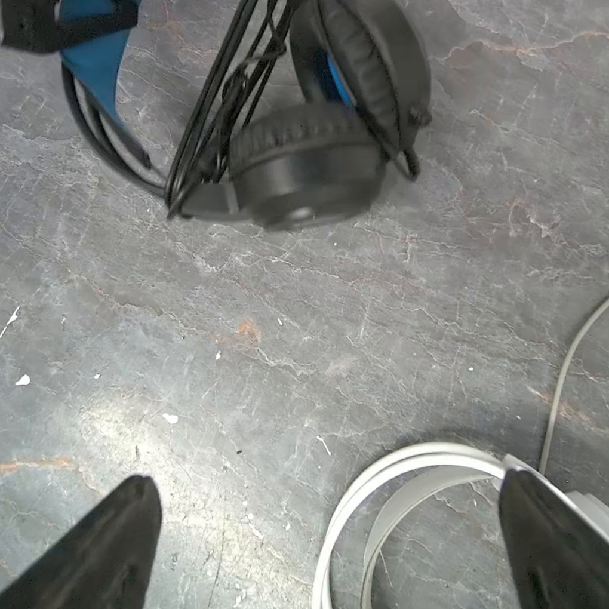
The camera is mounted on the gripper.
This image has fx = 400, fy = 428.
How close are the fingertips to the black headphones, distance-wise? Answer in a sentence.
The black headphones are 0.15 meters away.
